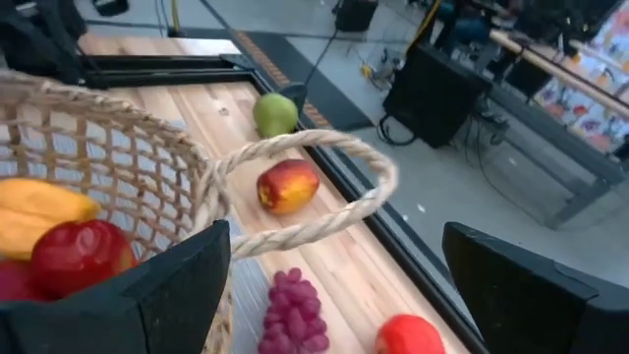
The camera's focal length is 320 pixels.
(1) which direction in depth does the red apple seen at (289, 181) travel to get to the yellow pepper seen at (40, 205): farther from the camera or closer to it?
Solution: closer
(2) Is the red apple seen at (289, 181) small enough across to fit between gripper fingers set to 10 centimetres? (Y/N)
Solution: Y
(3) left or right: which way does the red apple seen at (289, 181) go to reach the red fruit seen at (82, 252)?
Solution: left
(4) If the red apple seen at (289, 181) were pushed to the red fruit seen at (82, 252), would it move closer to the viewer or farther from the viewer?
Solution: closer
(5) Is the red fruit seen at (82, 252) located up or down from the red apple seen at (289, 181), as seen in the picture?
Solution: down
